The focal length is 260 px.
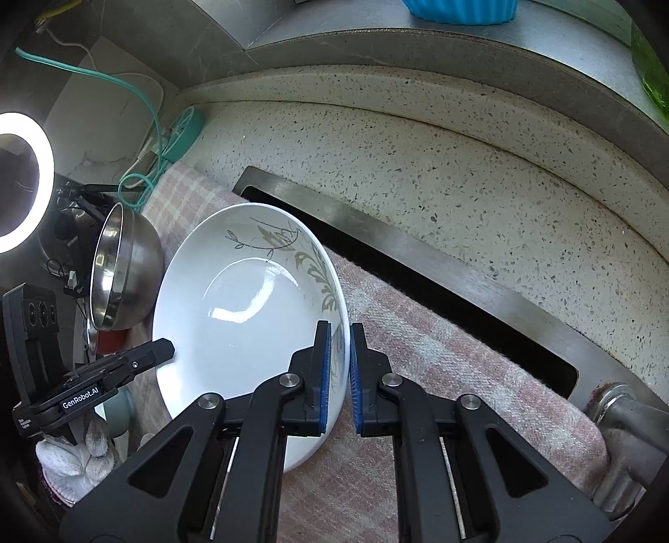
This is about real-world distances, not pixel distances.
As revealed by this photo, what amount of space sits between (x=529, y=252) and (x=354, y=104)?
195 mm

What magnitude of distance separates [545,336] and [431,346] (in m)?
0.078

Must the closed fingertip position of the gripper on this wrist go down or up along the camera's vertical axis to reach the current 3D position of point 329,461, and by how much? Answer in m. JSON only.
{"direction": "down", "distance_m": 0.084}

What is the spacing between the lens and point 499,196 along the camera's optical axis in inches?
5.75

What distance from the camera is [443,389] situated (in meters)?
0.112

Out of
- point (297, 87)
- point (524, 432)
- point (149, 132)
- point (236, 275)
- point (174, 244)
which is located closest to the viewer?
point (524, 432)

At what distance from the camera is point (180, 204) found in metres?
0.262

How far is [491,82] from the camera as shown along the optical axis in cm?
10.8

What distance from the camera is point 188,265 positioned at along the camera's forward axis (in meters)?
0.194

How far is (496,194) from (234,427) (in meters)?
0.192

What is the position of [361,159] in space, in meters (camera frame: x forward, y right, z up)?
(0.201, 0.022, 0.087)

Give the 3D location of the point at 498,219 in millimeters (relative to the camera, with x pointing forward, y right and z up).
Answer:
(144, 108, 30)

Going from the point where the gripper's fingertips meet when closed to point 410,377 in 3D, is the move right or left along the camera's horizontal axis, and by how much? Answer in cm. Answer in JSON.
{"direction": "right", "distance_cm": 3.8}

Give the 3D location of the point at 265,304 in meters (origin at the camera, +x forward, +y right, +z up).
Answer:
(0.171, -0.048, -0.028)

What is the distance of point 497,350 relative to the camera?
0.415 feet

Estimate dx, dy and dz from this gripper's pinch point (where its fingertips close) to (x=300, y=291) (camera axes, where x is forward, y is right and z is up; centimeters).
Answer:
(3.0, -2.3, 1.9)

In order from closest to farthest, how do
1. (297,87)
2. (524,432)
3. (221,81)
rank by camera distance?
(524,432)
(297,87)
(221,81)

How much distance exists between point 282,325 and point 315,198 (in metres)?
0.107

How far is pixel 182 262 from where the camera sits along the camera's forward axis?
0.192m

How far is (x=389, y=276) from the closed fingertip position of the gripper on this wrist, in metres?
0.059

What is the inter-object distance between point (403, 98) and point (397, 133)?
0.033m

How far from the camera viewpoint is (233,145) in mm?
295

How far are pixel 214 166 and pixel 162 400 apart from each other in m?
0.303

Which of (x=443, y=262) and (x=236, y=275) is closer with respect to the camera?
(x=443, y=262)

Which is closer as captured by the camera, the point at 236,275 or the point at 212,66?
the point at 236,275

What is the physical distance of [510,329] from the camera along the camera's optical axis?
12.4cm

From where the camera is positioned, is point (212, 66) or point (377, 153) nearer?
point (377, 153)
